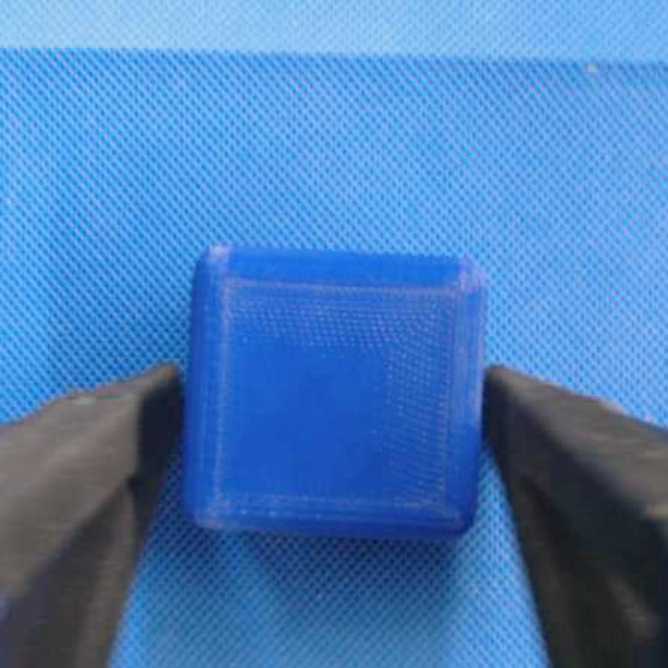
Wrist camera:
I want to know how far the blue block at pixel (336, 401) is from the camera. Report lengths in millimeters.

137 mm

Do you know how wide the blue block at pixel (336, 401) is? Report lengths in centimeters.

4.3 cm

